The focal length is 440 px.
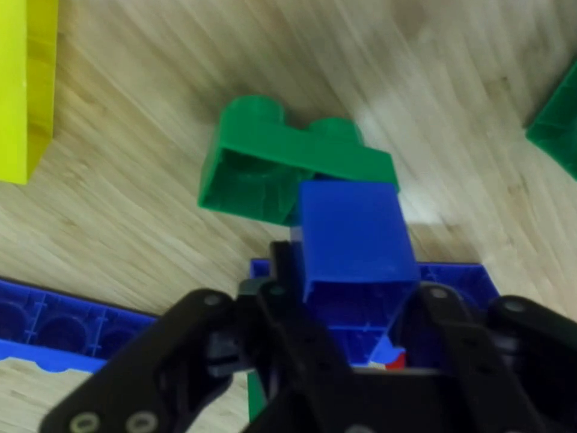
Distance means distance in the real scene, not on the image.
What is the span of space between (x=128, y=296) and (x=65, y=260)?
4.1 centimetres

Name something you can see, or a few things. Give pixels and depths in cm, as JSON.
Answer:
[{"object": "blue brick", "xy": [356, 231], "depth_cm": 13.4}]

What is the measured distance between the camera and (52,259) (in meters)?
0.22

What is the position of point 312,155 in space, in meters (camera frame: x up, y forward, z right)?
(0.021, 0.151, 0.008)

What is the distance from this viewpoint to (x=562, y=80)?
0.18 meters

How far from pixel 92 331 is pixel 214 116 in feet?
0.47

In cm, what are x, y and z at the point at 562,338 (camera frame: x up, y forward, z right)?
(-2.9, 11.1, 6.6)

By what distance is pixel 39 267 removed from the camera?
0.22m

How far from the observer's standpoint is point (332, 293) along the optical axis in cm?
14.4

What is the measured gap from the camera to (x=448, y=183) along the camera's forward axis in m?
0.21

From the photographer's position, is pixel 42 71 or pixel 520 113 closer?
pixel 42 71

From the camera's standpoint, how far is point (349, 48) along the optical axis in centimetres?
16.0

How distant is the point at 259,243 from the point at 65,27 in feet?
0.41

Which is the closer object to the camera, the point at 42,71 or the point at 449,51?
the point at 42,71

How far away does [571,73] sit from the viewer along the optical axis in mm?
173

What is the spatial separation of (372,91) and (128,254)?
0.14 meters

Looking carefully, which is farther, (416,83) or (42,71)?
(416,83)

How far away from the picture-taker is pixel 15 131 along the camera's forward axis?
0.446ft
